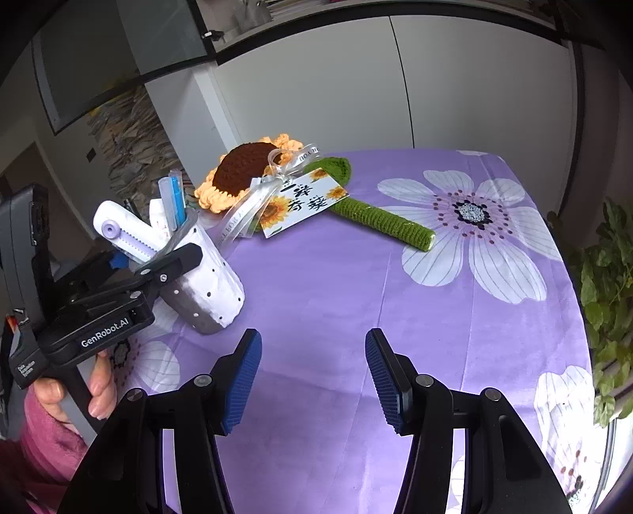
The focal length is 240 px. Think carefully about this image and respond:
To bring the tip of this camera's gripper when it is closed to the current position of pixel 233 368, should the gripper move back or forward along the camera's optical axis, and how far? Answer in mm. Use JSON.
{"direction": "back", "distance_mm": 44}

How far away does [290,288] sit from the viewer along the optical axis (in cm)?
23.5

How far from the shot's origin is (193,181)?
0.783 m

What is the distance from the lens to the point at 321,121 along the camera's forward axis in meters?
0.581

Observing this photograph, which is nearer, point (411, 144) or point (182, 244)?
point (182, 244)

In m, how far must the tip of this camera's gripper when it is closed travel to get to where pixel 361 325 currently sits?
0.070

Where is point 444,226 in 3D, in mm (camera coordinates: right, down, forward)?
(143, -48, 237)

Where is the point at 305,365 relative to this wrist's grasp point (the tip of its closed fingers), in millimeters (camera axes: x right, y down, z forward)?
(-8, 36, 48)

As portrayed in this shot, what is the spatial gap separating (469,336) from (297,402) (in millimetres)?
138

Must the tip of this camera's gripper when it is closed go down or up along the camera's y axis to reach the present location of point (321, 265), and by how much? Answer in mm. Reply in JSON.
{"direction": "up", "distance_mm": 42}

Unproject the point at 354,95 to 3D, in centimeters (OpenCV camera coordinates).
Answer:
(10.1, -44.4, 49.6)

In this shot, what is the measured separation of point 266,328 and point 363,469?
5.62 inches

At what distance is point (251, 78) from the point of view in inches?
20.06

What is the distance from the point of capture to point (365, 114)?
53.1cm

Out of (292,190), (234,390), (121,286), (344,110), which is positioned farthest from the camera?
(344,110)

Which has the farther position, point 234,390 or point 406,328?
point 406,328

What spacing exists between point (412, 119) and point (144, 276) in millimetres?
648

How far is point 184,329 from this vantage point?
23.3cm

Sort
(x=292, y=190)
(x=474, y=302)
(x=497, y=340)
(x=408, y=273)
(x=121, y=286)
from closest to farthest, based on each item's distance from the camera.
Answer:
1. (x=121, y=286)
2. (x=497, y=340)
3. (x=474, y=302)
4. (x=408, y=273)
5. (x=292, y=190)

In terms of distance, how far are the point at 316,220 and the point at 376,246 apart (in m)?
0.092

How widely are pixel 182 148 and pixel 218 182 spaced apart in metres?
0.517

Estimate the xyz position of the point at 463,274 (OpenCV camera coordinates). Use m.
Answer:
(0.135, 0.003, 0.192)

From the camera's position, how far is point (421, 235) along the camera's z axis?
0.699 ft

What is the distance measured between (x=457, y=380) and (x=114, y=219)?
0.849ft

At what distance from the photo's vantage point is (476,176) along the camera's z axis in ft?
0.943

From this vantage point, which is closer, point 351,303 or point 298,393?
point 298,393

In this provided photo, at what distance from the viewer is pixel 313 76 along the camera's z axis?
478 mm
